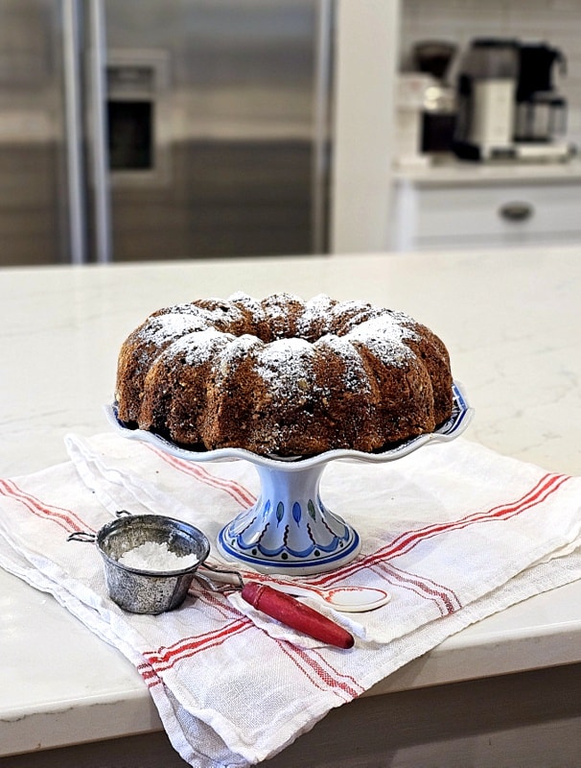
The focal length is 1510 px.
Prompt: How far is it from the metal sifter near [180, 581] over to the red sifter handle near [295, 614], in cm? Leave out the unit.
Response: 9

Prompt: What's the z-distance of point [23, 383] from the camera, in cm? Leave out the unit.
Response: 163

Prompt: What's nearer the camera in this picture, the cake stand near [295, 500] or the coffee maker near [487, 100]?
Response: cake stand

Prompt: Does the cake crust near [283, 374] sit beyond the 60 centimetres mark from the camera? Yes or no?
Response: Yes

Prompt: How far is the metal sifter near [180, 581] from where the picture was taken, in cm? Leave out the unit.
Response: 109

Prompt: How far away does the red sifter handle near [295, 614] sit from the point where this was shot, in cm? Leave out the unit.
Response: 107

Prompt: How far does the camera sit from point [406, 348], in cm? Leave out the unit.
Response: 114

Prompt: Report the depth value at point [127, 376]. Use cm. Leave out the unit.
Response: 116

